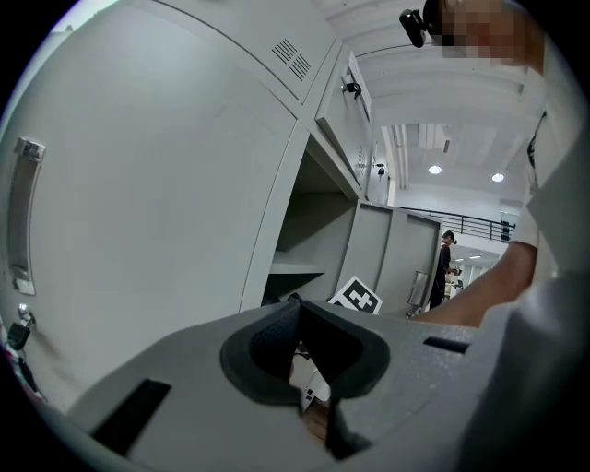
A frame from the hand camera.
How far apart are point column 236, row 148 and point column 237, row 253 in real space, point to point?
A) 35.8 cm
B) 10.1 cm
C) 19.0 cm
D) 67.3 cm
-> B
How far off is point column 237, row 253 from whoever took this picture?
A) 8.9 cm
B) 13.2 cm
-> B
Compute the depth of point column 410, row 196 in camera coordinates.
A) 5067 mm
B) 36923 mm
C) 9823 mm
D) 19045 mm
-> A
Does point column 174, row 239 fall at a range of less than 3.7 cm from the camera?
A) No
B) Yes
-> A
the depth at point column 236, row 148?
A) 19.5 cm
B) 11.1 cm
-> B
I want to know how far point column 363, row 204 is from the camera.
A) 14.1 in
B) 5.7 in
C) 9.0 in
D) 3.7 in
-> A
